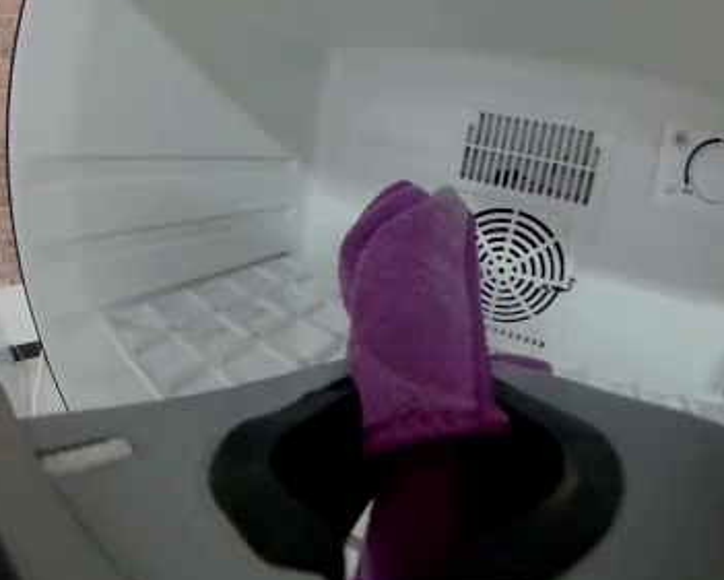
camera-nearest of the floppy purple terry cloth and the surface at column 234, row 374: the floppy purple terry cloth
